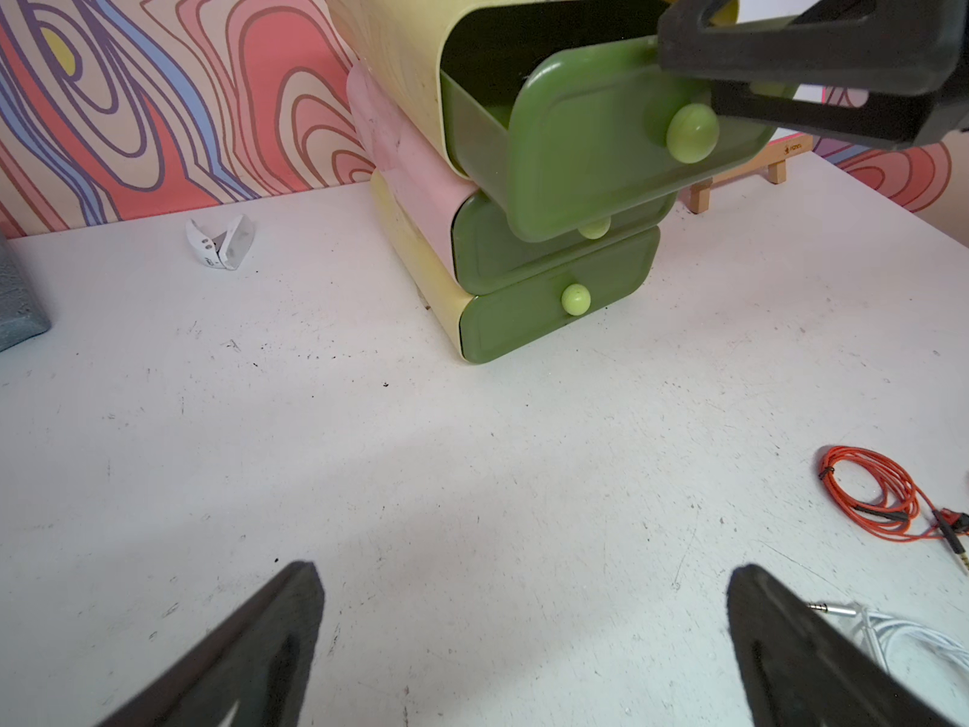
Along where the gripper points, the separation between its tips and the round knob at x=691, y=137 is 0.146 m.
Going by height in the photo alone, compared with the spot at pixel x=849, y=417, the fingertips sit lower.
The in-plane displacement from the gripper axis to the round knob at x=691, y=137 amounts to 0.072 m right and 0.088 m up.
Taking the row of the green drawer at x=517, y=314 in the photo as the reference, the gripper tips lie below it.
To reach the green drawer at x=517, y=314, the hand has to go left.
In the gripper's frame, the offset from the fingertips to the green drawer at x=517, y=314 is 0.012 m left, 0.025 m down and 0.230 m forward.
